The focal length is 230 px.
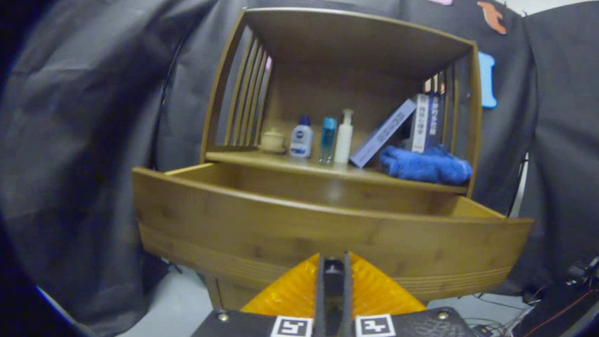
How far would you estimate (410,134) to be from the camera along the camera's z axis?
0.592 metres

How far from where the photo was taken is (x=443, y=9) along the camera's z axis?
0.662 metres

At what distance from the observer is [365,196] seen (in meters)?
0.437

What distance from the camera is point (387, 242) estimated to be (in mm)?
185

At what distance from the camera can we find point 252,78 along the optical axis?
60.9cm

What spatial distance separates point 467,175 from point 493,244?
0.226 m

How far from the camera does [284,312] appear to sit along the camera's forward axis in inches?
3.08

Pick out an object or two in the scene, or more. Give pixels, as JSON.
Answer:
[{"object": "tabletop", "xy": [331, 169]}, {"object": "wooden drawer", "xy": [331, 232]}]

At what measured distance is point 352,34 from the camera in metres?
0.464

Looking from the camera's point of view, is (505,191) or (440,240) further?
(505,191)

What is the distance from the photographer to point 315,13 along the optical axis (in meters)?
0.393

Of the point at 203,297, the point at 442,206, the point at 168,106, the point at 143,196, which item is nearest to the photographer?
the point at 143,196

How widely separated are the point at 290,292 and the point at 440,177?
0.393 m

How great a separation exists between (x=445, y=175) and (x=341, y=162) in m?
0.347

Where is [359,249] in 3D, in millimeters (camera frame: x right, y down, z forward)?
(51, 83, 189)

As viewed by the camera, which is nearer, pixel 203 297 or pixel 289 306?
pixel 289 306

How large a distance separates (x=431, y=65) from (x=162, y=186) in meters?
0.714

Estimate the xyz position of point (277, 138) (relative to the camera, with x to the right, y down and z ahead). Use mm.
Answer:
(-65, -99, 672)
